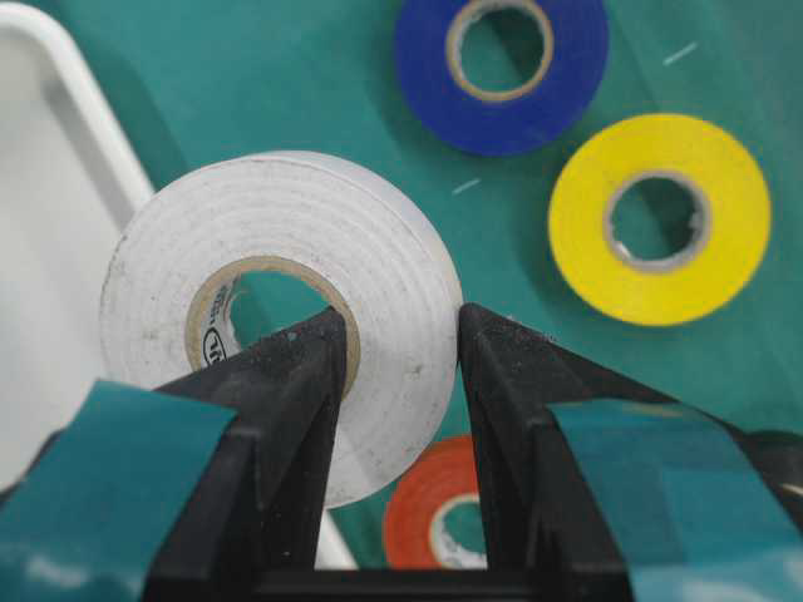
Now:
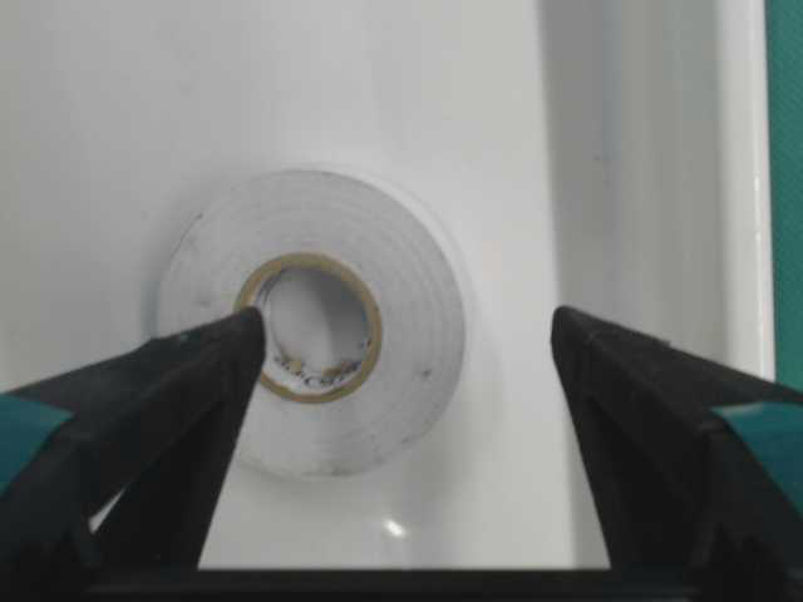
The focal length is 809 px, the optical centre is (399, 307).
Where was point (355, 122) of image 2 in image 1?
[63, 341]
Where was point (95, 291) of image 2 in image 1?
out of view
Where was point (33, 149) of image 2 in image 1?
out of view
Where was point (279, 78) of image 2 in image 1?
[20, 333]
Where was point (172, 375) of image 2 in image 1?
on the gripper
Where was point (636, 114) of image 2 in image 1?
hidden
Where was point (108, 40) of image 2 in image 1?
out of view
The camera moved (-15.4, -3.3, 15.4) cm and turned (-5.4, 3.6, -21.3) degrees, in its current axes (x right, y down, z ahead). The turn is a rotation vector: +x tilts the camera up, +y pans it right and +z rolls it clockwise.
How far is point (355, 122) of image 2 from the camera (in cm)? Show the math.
In image 1: (63, 341)
Lens distortion: small
Corrected for the turn = (63, 341) rotated by (5.4, -3.6, 21.3) degrees = (25, 128)
Parallax in x = 25 - 355 = -330 px
Pixels from centre = 25 - 399 = -374 px
Depth = (focal length · move right - pixels from centre · move ahead) / parallax = (809 · (-15.4) - (-374) · 15.4) / (-330) = (-12458.6 - (-5759.6)) / (-330) = -6699 / (-330) = 20.3 cm
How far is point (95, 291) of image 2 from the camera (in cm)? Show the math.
In image 1: out of view, so can't triangulate
Depth by eye ≈ 22.1 cm
